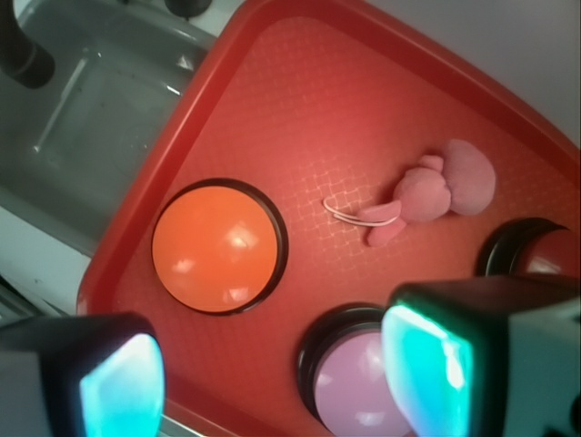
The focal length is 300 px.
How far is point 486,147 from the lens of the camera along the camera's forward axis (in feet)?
0.706

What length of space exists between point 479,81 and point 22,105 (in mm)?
341

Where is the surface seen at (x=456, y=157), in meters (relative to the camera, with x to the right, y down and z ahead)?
(0.112, -0.041, 0.182)

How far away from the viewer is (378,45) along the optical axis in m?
0.214

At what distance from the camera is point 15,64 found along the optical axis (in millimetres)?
126

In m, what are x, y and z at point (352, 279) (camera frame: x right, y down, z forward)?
(0.052, 0.038, 0.204)

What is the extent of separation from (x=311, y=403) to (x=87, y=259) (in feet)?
0.569

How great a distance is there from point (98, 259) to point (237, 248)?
0.314 feet

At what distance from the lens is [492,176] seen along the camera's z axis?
174 millimetres

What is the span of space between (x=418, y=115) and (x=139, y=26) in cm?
21.6

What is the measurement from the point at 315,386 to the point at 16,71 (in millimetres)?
227

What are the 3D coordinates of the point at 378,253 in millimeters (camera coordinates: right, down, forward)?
(71, 21, 206)

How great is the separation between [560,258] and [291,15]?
250 millimetres

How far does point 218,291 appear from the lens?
16.6cm

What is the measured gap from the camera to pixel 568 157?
0.212 m

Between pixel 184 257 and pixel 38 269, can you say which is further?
pixel 38 269

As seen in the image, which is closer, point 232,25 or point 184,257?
point 184,257

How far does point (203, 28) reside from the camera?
21.3cm

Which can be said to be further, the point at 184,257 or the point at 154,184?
the point at 154,184

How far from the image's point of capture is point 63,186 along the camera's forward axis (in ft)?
0.667

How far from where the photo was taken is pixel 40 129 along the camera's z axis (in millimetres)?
205
